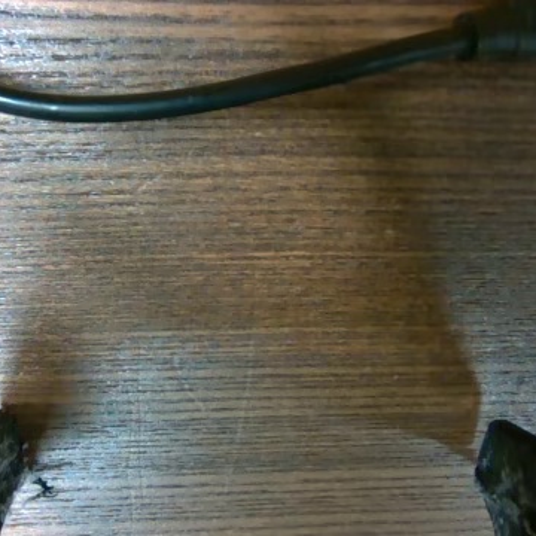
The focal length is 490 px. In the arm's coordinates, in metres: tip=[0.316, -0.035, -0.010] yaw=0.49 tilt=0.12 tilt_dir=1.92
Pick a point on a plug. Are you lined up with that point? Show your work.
Plug: at (518, 29)
Spot straight below the gripper: (252, 427)
Gap right in the image: about 0.038 m
Gap up in the image: about 0.074 m
Image right, in the arm's axes = (cos(yaw), sin(yaw)) = (cos(0.49), sin(0.49)) = (0.882, 0.471)
Image up, in the arm's axes = (-sin(yaw), cos(yaw)) = (-0.471, 0.882)
Move = gap right * image right + gap up * image up = 0.038 * (0.882, 0.471) + 0.074 * (-0.471, 0.882) = (-0.001, 0.083) m
Target = tip + move = (0.316, -0.035) + (-0.001, 0.083) = (0.315, 0.048) m
Distance to move = sqrt((-0.001)^2 + 0.083^2) = 0.083 m
Lined up (within 0.02 m)? 0.083 >= 0.02, so no
